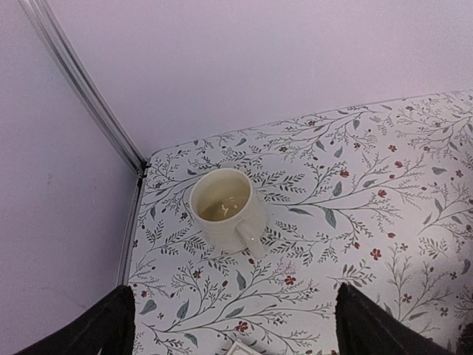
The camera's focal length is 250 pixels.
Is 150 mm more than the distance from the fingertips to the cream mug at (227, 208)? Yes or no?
No

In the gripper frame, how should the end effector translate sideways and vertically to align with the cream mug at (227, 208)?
13 mm to the left; 135 mm down

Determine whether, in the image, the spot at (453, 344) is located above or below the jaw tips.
Below

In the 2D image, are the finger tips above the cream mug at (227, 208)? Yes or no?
No

